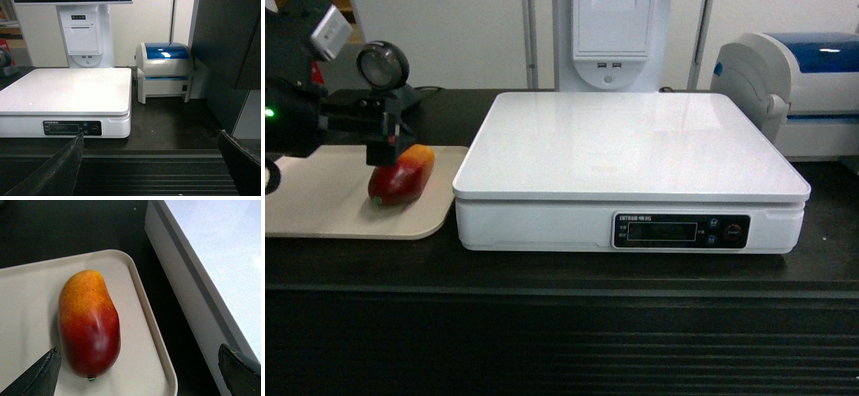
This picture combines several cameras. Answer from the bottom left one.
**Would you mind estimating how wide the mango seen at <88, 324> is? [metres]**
0.057 m

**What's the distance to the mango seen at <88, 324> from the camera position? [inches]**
7.0 in

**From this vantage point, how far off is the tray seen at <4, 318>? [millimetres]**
240 mm

